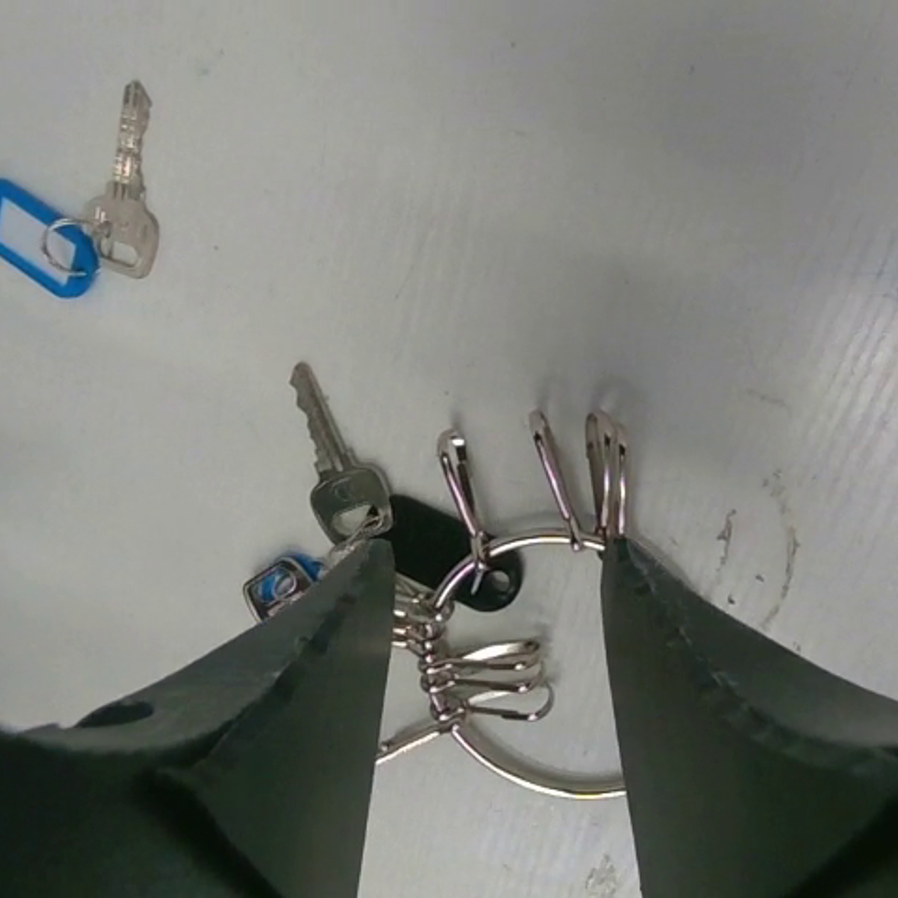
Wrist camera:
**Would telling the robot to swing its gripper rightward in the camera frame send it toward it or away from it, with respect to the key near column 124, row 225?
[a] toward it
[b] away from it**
b

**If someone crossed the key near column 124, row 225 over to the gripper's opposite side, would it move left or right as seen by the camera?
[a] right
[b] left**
a

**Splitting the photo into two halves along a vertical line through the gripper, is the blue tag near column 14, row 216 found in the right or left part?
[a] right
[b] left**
b

